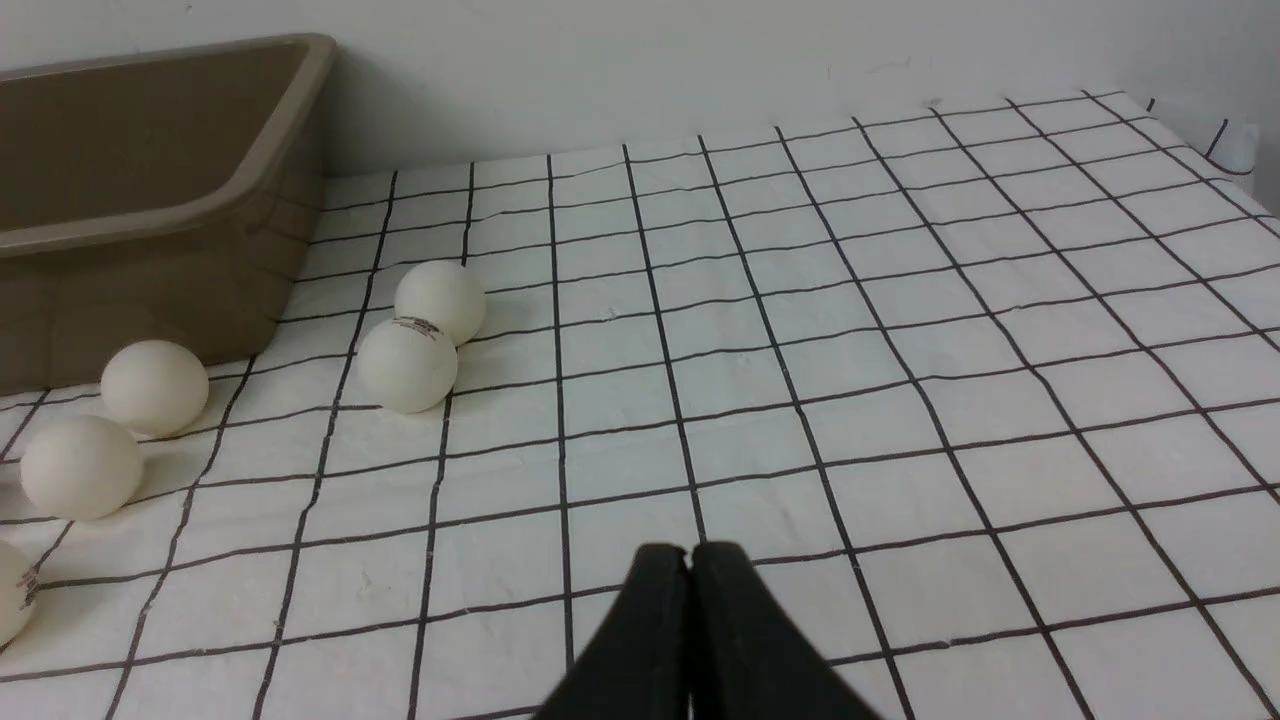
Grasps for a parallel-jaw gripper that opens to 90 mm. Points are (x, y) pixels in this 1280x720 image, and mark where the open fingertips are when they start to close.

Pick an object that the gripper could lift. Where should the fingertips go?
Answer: [[338, 401], [491, 380]]

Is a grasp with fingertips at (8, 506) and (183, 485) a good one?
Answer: Yes

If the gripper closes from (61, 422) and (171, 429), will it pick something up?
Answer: No

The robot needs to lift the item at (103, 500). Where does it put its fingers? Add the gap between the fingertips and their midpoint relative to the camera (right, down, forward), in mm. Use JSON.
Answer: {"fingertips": [[20, 494], [181, 484]], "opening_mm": 65, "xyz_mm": [-216, 44, 353]}

